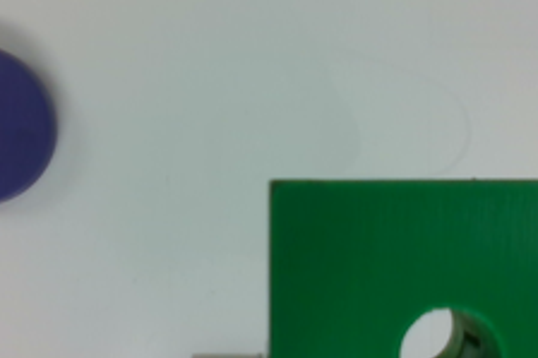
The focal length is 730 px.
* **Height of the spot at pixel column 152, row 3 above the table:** 0 mm
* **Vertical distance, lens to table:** 371 mm
